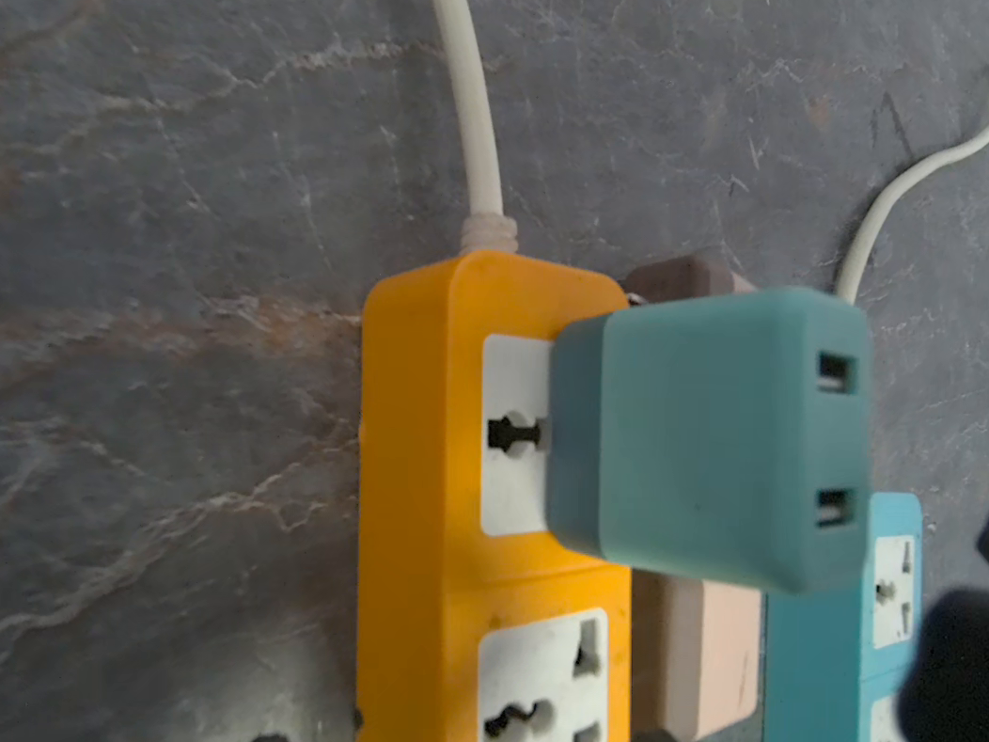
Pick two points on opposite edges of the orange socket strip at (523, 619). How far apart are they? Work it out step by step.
Physical size ≈ 5.6 cm
Opposite edges: (359, 616), (630, 621)
Apparent size = sqrt((630 - 359)^2 + (621 - 616)^2) = 271 px
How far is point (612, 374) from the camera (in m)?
0.107
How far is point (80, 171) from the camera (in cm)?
10.3
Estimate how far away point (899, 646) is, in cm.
21.7
